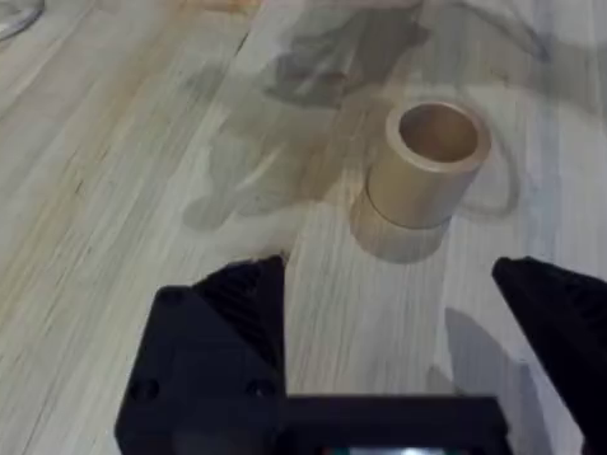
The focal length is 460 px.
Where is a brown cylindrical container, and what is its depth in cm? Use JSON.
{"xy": [420, 134], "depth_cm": 28.5}
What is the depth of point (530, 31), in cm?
39.7
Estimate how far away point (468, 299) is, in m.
0.269
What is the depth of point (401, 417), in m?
0.096
